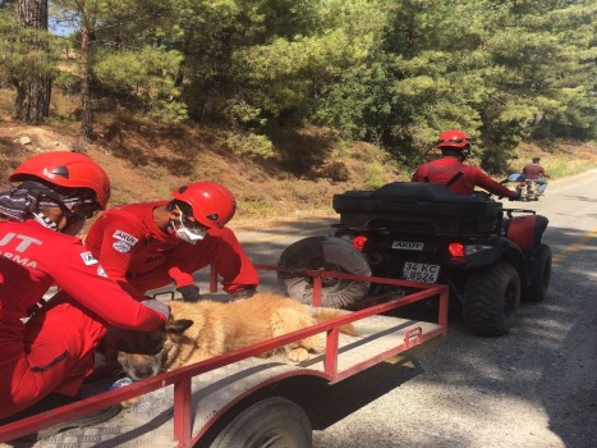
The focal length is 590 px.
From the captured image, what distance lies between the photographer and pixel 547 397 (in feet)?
14.3

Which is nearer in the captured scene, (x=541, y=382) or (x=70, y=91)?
(x=541, y=382)

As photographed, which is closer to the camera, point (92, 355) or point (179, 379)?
point (179, 379)

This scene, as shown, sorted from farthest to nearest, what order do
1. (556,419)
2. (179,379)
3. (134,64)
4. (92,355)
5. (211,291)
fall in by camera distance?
(134,64)
(211,291)
(556,419)
(92,355)
(179,379)

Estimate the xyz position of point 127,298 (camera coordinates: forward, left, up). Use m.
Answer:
(2.51, 0.71, -0.31)

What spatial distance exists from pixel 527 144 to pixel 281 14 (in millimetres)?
44274

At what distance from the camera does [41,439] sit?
233 cm

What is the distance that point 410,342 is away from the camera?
4065 mm

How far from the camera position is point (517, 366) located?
5.00m

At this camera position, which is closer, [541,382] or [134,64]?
[541,382]

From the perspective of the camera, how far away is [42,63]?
543 inches

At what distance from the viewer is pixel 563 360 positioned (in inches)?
204

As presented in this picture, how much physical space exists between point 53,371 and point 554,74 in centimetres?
5091

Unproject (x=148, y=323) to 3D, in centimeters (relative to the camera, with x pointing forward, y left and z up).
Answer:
(262, 65, -43)

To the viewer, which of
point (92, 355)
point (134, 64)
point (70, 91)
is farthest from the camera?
point (70, 91)

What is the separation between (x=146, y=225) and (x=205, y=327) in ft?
3.36

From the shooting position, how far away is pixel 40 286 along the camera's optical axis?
242cm

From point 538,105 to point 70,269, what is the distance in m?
42.1

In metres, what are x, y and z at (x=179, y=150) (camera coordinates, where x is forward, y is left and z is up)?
(19.64, 3.89, 2.41)

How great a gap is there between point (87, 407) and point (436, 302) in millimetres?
4303

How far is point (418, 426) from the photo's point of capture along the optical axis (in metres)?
3.89

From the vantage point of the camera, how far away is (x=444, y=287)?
4563 mm

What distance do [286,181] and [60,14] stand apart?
28.1ft
